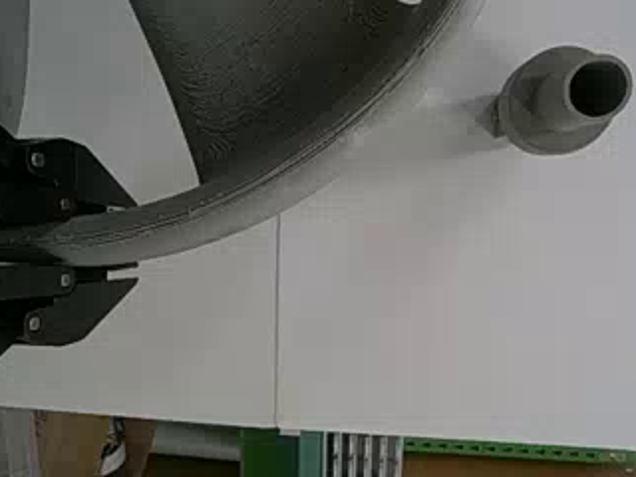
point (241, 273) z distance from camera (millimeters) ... 390
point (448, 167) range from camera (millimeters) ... 369
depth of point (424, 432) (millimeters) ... 403
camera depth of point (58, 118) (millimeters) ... 381
